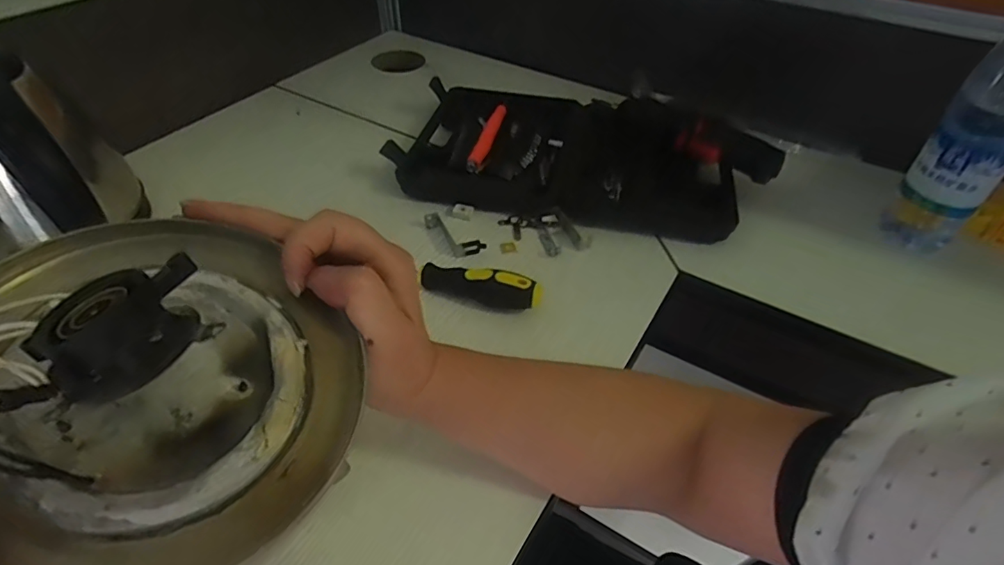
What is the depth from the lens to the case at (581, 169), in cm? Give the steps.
Edges: (420, 133), (766, 182)
True size across the view ≈ 37.1 cm
Size in pixels = √((766 − 420)² + (182 − 133)²) = 349 px
Focal length ≈ 530 px
Distance = focal length × true size ÷ size in pixels = 530 × 37.1 ÷ 349 = 56.3 cm
